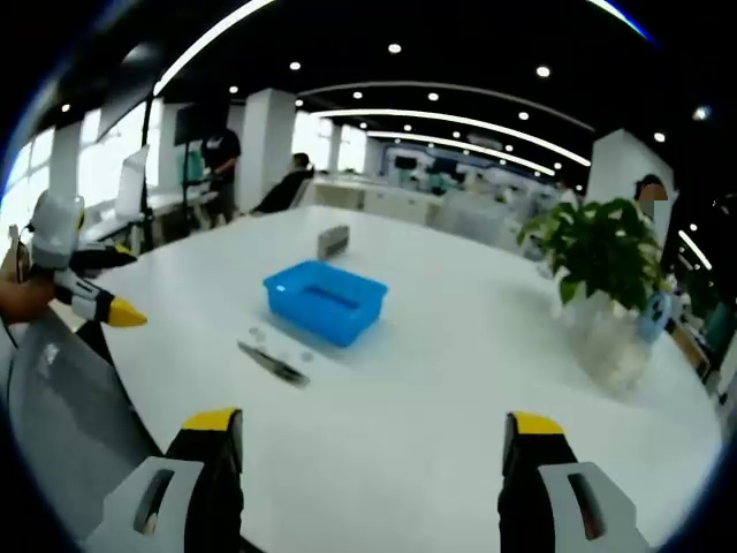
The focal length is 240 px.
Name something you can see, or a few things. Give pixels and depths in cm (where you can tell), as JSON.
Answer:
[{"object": "tweezers", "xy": [274, 363], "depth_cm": 28.1}, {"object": "plant", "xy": [599, 247]}, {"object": "container", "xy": [325, 300], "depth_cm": 42.2}]

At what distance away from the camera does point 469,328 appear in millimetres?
408

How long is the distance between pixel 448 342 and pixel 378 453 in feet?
0.720

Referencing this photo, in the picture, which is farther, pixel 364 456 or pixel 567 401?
pixel 567 401

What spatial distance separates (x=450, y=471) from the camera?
18.0cm

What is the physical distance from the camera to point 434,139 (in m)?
4.472

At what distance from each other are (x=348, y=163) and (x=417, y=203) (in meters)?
3.524

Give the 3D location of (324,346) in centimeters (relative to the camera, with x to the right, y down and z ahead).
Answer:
(-6.7, 7.6, 32.5)

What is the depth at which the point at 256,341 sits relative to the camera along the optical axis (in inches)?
12.14

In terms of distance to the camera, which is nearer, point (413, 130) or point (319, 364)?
point (319, 364)

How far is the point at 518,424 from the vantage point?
0.079m

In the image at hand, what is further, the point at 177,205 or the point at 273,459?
the point at 177,205

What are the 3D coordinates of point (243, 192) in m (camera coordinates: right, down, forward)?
(-2.180, -1.660, 3.456)

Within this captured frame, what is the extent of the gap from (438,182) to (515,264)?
4596 mm

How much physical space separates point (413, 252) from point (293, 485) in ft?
2.212

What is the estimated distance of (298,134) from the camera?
4072 millimetres

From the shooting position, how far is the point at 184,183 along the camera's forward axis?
1.246 meters

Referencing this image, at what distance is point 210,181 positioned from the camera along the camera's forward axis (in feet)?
5.702
